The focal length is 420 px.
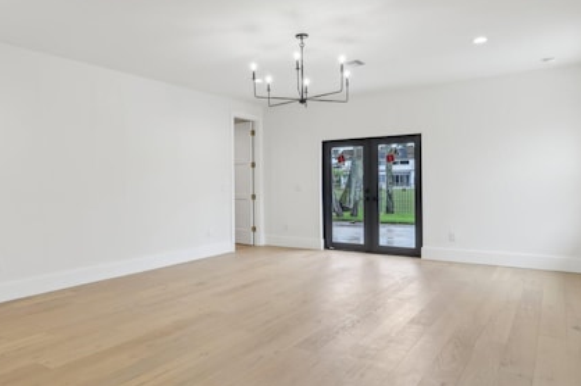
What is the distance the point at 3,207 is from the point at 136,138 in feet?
6.30

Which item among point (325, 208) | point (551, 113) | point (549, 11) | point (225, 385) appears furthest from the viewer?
point (325, 208)

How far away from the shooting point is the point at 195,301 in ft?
14.1

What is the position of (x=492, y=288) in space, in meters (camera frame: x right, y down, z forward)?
(2.28, 1.08, 4.85)

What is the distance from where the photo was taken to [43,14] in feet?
11.8

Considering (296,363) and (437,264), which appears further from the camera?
(437,264)

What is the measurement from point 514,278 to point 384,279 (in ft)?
5.38

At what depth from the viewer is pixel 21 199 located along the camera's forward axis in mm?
4476

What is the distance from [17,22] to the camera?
376cm

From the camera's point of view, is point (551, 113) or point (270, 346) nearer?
point (270, 346)

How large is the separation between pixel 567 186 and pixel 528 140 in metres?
0.78

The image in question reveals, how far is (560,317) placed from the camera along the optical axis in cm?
383

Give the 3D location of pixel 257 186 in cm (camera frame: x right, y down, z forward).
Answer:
(-65, -13, 818)

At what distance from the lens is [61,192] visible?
4.86 metres

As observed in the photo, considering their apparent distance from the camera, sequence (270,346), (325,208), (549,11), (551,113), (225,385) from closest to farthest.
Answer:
1. (225,385)
2. (270,346)
3. (549,11)
4. (551,113)
5. (325,208)

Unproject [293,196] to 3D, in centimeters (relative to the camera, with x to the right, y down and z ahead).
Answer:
(5, 6, 795)

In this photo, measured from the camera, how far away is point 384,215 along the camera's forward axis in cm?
719

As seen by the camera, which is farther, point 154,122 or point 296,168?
point 296,168

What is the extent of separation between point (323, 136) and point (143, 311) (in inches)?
185

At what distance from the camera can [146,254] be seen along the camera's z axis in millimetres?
5873

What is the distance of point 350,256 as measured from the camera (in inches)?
274

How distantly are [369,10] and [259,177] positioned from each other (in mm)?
4901

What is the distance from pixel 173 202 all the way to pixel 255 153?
237cm
